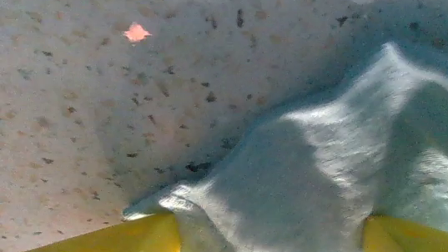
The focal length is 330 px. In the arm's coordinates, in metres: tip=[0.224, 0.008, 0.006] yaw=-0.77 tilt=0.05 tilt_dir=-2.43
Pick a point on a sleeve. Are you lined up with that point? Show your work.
Sleeve: at (309, 186)
Where the gripper would land: (271, 229)
Error right in the image ≈ 0.010 m
Error up in the image ≈ 0.020 m
Image right, in the arm's axes = (cos(yaw), sin(yaw)) = (cos(-0.77), sin(-0.77)) = (0.718, -0.696)
Image up, in the arm's axes = (-sin(yaw), cos(yaw)) = (0.696, 0.718)
Move = error right × image right + error up × image up = 0.010 × (0.718, -0.696) + 0.020 × (0.696, 0.718) = (0.021, 0.007) m
New position = tip + move = (0.224, 0.008) + (0.021, 0.007) = (0.245, 0.015) m
Length of the move = √(0.021² + 0.007²) = 0.022 m
Lined up (within 0.02 m)? 0.022 ≥ 0.02, so no
